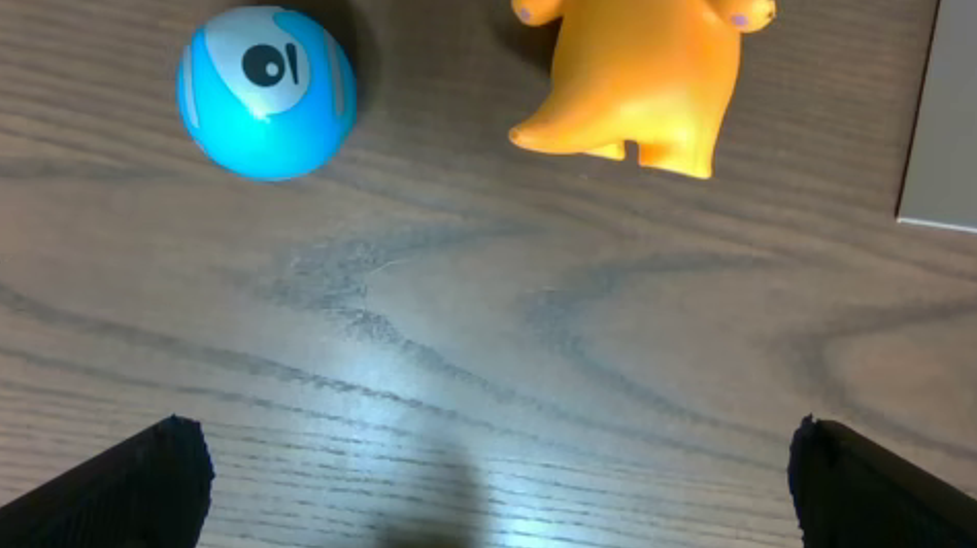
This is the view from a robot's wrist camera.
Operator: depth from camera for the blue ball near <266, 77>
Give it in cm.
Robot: 20.5 cm
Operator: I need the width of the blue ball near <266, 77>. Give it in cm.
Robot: 5.6 cm
